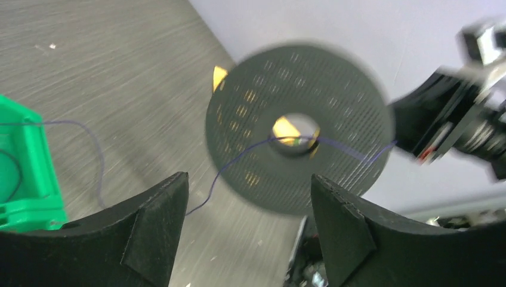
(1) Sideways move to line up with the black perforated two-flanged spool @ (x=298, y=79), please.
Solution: I'd say 0.046m right.
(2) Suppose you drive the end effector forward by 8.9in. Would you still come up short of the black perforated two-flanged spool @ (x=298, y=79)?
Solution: No
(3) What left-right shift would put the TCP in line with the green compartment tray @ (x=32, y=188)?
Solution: It comes to 0.243m left.
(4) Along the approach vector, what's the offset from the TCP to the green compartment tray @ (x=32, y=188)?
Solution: About 0.063m.
